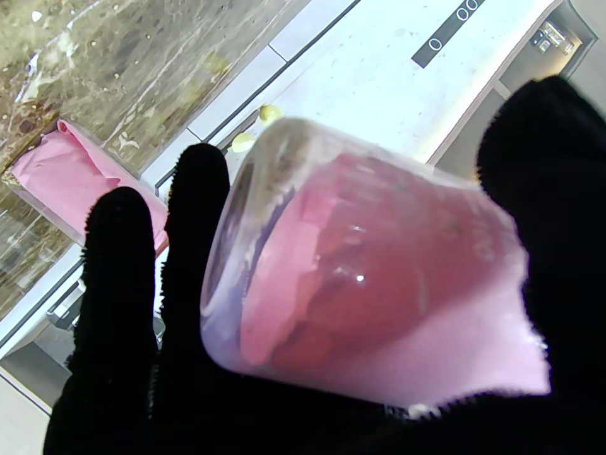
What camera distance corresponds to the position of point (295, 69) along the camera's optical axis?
2.223 feet

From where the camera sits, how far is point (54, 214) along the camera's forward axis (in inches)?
8.43

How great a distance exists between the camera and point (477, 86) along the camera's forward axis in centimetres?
75.8

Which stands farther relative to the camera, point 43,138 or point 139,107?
point 139,107

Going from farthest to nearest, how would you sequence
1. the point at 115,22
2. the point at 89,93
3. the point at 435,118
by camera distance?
the point at 435,118 → the point at 89,93 → the point at 115,22

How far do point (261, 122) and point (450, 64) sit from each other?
437 millimetres

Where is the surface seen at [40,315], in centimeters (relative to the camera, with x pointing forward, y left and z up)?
(53.2, 42.4, -14.1)

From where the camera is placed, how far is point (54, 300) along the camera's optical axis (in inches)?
21.07

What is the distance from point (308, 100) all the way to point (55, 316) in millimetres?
590

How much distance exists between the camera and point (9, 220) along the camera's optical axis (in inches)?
10.04

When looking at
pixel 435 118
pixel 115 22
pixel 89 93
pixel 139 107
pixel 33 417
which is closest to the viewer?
pixel 115 22

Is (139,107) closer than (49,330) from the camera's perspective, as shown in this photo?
Yes

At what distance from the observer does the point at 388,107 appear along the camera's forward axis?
708 millimetres

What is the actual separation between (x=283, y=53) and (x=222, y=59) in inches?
11.90

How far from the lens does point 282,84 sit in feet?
2.181

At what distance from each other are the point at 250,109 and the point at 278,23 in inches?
7.11

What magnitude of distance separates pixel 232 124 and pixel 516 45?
0.670m

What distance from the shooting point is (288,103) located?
0.664 meters

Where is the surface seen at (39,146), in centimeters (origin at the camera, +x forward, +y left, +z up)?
(20.9, 16.8, 5.1)

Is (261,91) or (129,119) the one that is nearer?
(129,119)

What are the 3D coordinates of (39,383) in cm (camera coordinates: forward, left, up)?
(53.5, 43.0, -25.5)

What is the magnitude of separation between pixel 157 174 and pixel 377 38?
1.734ft

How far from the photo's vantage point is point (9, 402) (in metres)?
0.515
